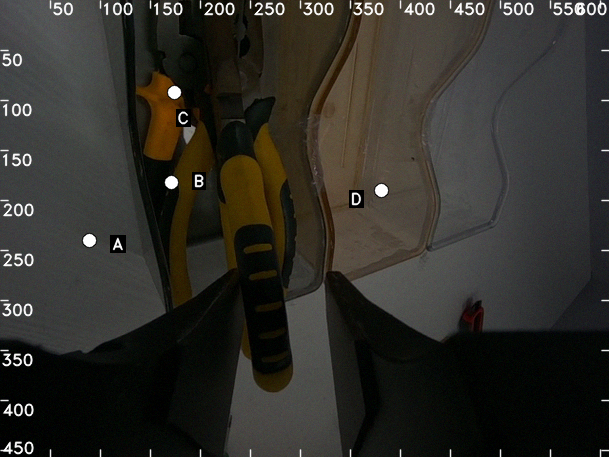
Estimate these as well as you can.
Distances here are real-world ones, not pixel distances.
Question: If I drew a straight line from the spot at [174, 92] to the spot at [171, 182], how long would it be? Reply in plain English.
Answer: It's about 3.8 centimetres.

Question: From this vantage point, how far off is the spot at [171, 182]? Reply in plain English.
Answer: It's 15.8 centimetres away.

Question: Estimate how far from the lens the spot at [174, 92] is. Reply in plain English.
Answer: I'd estimate 15.8 centimetres.

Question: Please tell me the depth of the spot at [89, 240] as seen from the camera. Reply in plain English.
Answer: 18.3 centimetres, roughly.

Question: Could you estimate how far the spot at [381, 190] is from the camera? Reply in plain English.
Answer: Around 25.5 centimetres.

